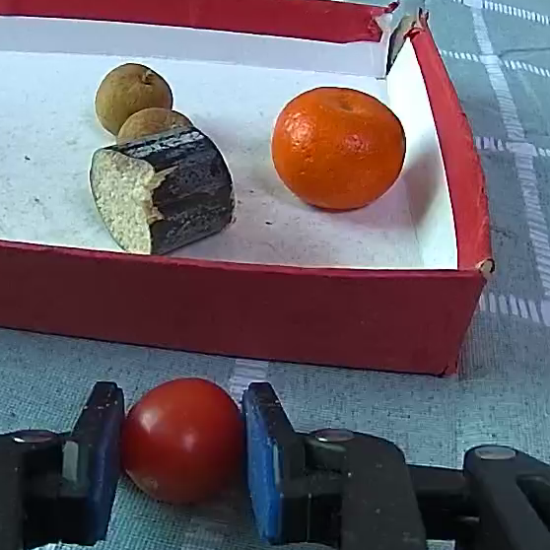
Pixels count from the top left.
Query: If the red cherry tomato at <180, 439> drifted to the right in the image and the orange at <339, 145> didn't move, would the two get closer horizontally?
Result: Yes.
Query: In the camera's view, should the gripper head left or right to get from the orange at <339, 145> to the red cherry tomato at <180, 439>?
Result: Left.
Query: If the camera faces along -z, as in OpenGL, which would have the larger z coordinate, the red cherry tomato at <180, 439> or the orange at <339, 145>?
Result: The red cherry tomato.
